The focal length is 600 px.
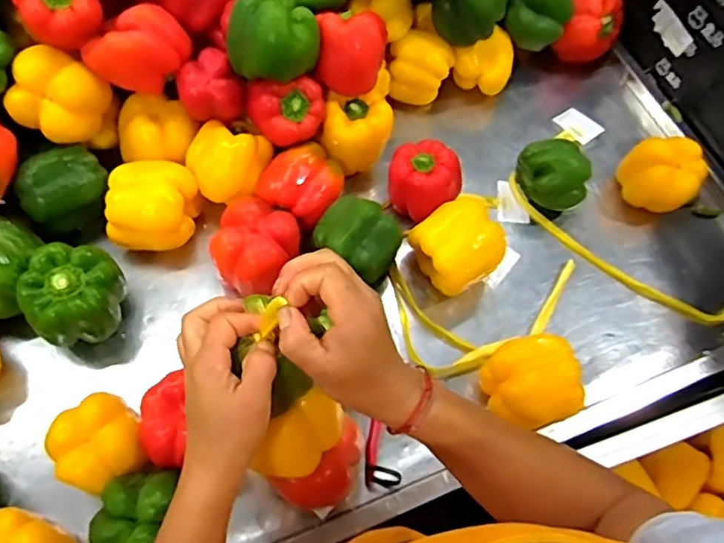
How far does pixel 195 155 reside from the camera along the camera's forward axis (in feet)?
2.246

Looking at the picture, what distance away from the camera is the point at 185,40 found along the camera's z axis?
25.27 inches

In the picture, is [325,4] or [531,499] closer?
[531,499]

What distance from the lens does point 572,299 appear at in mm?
734

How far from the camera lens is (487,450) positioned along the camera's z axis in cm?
41.4

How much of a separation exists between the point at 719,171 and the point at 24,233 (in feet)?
2.826

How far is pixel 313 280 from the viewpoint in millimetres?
374

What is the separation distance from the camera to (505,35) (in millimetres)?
815

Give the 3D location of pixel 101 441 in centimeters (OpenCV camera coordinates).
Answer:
(-23.7, 15.4, 53.2)

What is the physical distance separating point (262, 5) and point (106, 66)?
175mm

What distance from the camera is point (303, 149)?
2.196 ft

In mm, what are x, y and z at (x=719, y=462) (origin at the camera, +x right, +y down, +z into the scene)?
(473, 254, 810)

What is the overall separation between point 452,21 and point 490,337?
405mm

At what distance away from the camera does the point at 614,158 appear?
849 millimetres

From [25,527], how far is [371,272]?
39.8cm

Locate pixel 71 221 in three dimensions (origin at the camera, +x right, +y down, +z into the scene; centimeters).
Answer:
(-33.9, -5.9, 68.2)

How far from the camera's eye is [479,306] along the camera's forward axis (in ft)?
2.319

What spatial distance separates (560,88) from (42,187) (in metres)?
0.704

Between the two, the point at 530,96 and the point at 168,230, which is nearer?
the point at 168,230

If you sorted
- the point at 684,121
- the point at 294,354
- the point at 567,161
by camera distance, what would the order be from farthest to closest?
the point at 684,121 > the point at 567,161 > the point at 294,354

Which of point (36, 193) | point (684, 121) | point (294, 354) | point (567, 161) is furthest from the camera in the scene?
point (684, 121)

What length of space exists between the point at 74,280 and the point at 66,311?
33mm
